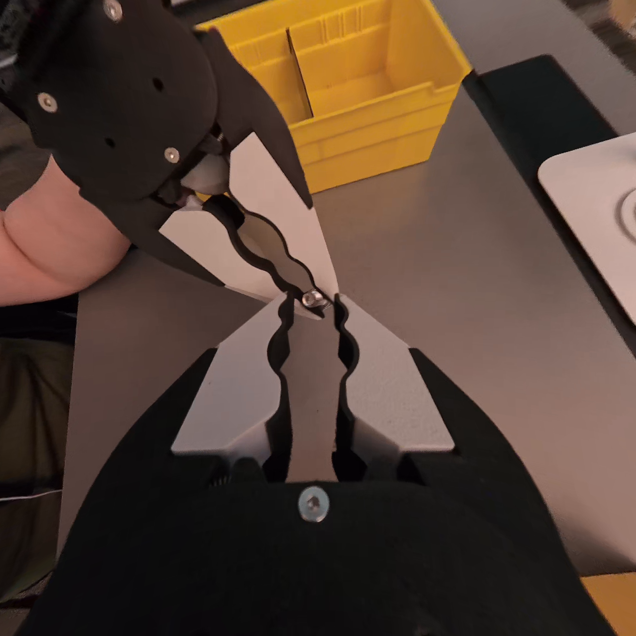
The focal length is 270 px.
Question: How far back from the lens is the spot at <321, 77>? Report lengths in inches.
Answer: About 15.3 in

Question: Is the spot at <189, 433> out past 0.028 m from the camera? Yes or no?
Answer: Yes

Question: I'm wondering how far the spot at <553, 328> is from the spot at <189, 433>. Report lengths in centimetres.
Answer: About 32.4 cm

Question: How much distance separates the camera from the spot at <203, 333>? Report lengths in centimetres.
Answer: About 31.4 cm

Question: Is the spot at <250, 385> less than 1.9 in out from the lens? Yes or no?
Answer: No

